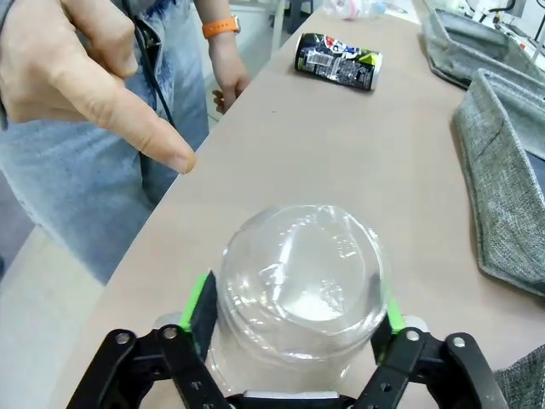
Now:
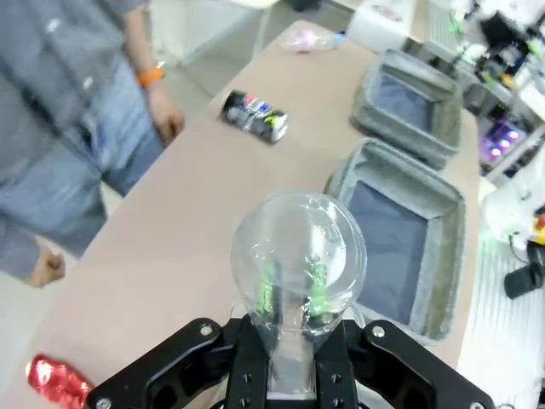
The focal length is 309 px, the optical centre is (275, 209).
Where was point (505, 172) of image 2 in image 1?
hidden
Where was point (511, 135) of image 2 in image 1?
hidden
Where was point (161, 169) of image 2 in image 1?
[229, 128]
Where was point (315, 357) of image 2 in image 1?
on the gripper
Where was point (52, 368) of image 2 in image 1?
out of view
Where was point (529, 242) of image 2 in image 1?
out of view
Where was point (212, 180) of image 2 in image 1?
[313, 134]
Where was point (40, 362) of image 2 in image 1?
out of view
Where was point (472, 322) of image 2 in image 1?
out of view
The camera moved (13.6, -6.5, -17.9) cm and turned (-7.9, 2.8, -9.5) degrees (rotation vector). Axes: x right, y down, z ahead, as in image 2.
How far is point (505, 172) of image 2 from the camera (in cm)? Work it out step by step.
Same point in image 1: hidden, so can't triangulate
Depth ~ 189.2 cm
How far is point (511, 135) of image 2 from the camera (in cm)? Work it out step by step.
Same point in image 1: hidden, so can't triangulate
Depth ~ 184.1 cm
